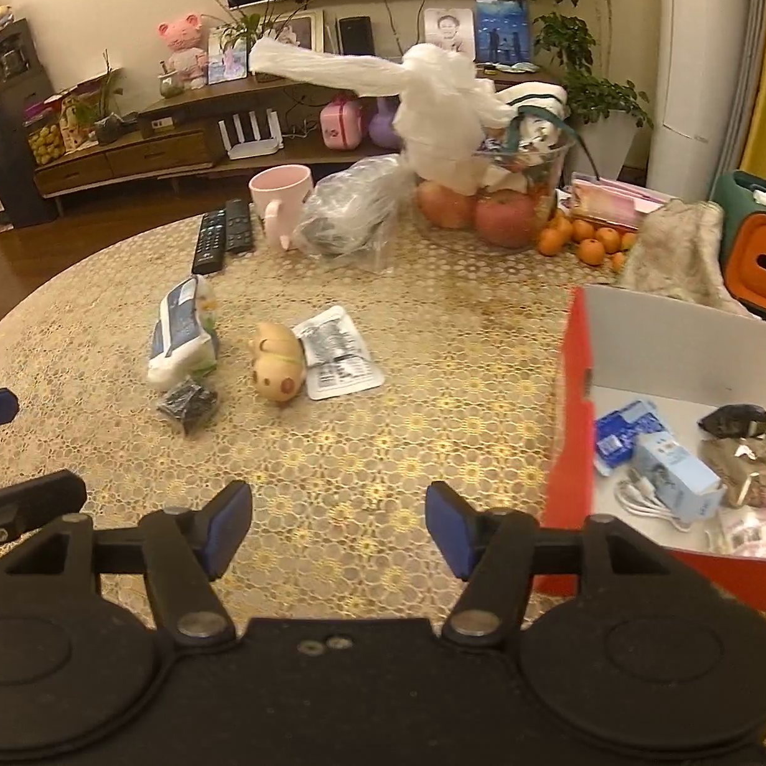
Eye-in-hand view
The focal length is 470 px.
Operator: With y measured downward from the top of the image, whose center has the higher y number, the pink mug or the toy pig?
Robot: the toy pig
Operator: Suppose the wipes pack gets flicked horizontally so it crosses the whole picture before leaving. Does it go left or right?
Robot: right
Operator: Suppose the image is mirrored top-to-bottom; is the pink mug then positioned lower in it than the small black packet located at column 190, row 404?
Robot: yes
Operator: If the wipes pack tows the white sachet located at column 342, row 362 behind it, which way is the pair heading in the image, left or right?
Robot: left
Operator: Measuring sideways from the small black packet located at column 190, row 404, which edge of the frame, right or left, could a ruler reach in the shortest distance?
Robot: left
